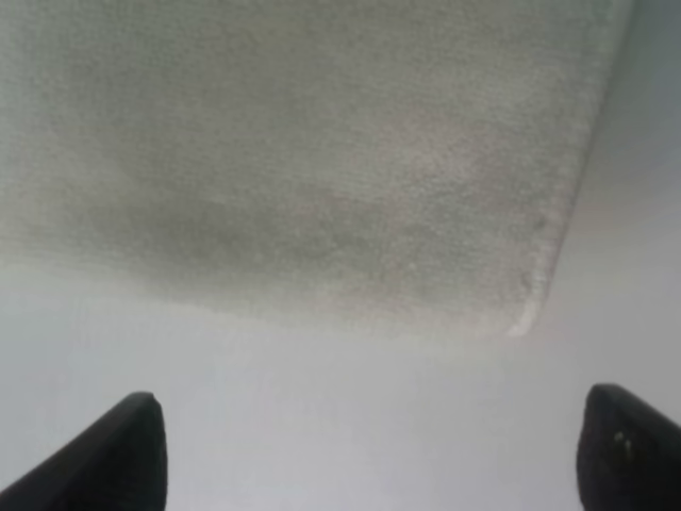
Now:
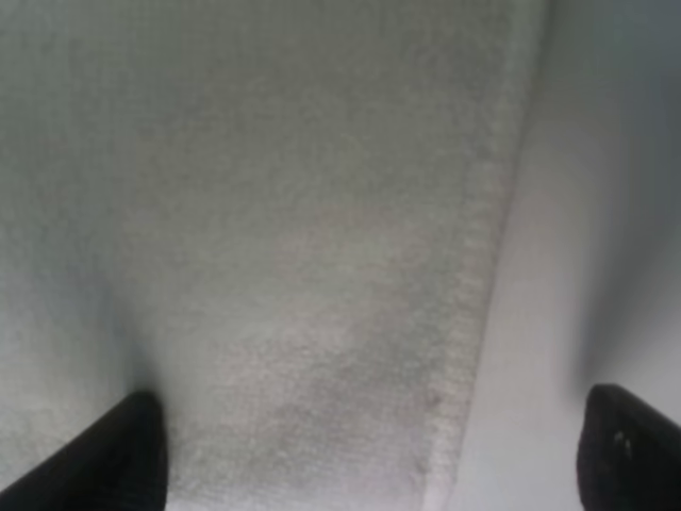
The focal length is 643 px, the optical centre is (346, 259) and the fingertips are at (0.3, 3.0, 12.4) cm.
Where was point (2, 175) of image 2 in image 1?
out of view
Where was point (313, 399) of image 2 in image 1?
[438, 221]
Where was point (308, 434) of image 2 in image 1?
[433, 250]
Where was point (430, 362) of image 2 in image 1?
[540, 191]
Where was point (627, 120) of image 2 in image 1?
out of view
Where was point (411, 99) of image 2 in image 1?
out of view
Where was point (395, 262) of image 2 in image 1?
[520, 107]
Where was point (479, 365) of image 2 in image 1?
[578, 197]
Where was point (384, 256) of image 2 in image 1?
[512, 101]
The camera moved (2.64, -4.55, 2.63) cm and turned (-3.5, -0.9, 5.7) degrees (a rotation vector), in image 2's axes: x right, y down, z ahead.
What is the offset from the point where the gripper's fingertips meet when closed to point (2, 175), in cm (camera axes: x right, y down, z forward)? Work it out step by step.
Same point in image 1: out of view, so can't triangulate
Estimated depth: about 10.6 cm
Right of the camera = (x - centre x) * depth / focal length = (2 - 346) * 10.6 / 643 = -5.7 cm
Down from the camera = (y - centre y) * depth / focal length = (175 - 259) * 10.6 / 643 = -1.4 cm
Offset = (right, down, depth) - fingertips = (-5.7, -1.4, 10.6) - (0.3, 3.0, 12.4) = (-6.0, -4.4, -1.8) cm
Would the fingertips close on that exact spot? no
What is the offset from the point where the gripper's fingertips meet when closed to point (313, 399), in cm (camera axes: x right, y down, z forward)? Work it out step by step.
Same point in image 1: (438, 221)
Lens distortion: small
Without the rotation = (438, 221) rotated by (3.5, 0.9, -5.7) degrees = (443, 172)
Disparity in y = 172 - 399 = -227 px
Pixels from centre = 172 - 259 = -87 px
Depth = (focal length * move down - pixels from centre * move ahead) / disparity = (643 * (-4.55) - (-87) * 2.63) / (-227) = (-2925.65 - (-228.81)) / (-227) = -2696.84 / (-227) = 11.9 cm
Right of the camera = (x - centre x) * depth / focal length = (313 - 346) * 11.9 / 643 = -0.6 cm
Down from the camera = (y - centre y) * depth / focal length = (399 - 259) * 11.9 / 643 = 2.6 cm
Offset = (right, down, depth) - fingertips = (-0.6, 2.6, 11.9) - (0.3, 3.0, 12.4) = (-0.9, -0.4, -0.5) cm
Would the fingertips close on that exact spot? yes
